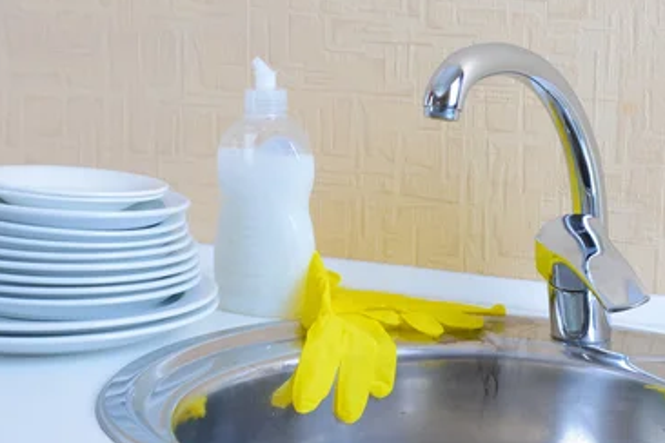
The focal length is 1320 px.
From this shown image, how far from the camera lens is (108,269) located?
3.65ft

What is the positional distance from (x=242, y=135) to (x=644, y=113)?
0.38 metres

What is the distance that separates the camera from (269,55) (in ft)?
4.60

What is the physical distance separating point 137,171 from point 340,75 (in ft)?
0.89

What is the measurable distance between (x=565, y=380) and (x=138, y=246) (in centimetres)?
39

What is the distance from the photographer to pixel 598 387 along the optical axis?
1142 mm

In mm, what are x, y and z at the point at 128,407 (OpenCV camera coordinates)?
(-152, 139, 995)

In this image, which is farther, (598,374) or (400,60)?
(400,60)

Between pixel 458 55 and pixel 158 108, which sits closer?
pixel 458 55

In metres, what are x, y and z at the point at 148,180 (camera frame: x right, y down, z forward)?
(-0.17, -0.04, 1.23)

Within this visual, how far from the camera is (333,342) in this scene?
1.12 meters

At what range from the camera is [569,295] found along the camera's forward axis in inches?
46.5

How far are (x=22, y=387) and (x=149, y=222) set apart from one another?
0.63 feet

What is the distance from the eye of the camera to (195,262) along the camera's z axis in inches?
47.0

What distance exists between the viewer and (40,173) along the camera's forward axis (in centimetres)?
123

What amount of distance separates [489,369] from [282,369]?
0.62ft

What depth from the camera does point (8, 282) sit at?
1106mm

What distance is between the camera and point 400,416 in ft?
3.91

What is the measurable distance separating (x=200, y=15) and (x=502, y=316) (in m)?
0.47

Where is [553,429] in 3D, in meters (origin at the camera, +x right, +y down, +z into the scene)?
(0.20, 0.18, 1.17)
